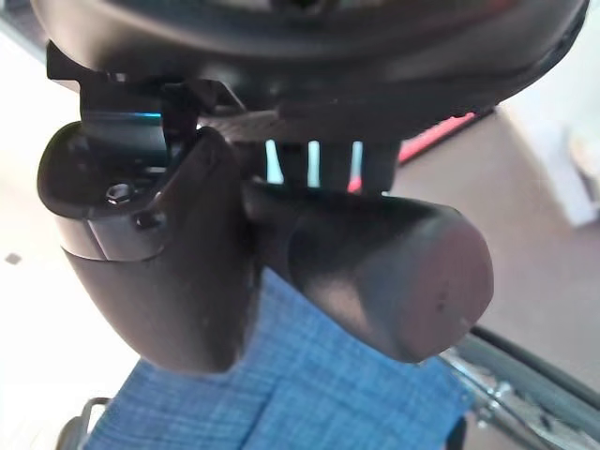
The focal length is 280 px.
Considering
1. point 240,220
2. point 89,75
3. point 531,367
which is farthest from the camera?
point 531,367

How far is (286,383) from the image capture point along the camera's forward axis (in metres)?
0.185

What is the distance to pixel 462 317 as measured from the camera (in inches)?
2.74

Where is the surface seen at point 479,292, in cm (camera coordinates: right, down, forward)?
(4.5, 1.5, 7.1)

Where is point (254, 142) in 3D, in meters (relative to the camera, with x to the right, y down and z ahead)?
(-0.017, -0.034, 0.109)

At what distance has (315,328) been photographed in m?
0.199

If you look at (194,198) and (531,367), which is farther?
(531,367)

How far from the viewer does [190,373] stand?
0.279 ft

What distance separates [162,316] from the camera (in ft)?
0.228

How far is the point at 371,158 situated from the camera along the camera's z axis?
0.107 metres

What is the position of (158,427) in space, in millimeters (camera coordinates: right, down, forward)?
(-69, 96, 138)

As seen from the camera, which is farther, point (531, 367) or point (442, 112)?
point (531, 367)

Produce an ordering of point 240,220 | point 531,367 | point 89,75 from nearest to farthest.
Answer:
point 89,75
point 240,220
point 531,367

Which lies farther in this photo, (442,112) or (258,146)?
(258,146)

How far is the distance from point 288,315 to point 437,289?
137 mm

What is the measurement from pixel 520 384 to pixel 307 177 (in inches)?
13.46

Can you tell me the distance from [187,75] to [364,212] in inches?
1.88

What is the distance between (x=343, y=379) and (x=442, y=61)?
0.700 ft

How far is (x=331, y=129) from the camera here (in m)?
0.074

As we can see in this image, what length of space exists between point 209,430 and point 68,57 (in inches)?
6.87

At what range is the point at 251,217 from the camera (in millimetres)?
91

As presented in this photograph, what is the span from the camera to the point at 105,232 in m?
0.054

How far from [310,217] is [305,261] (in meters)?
0.013
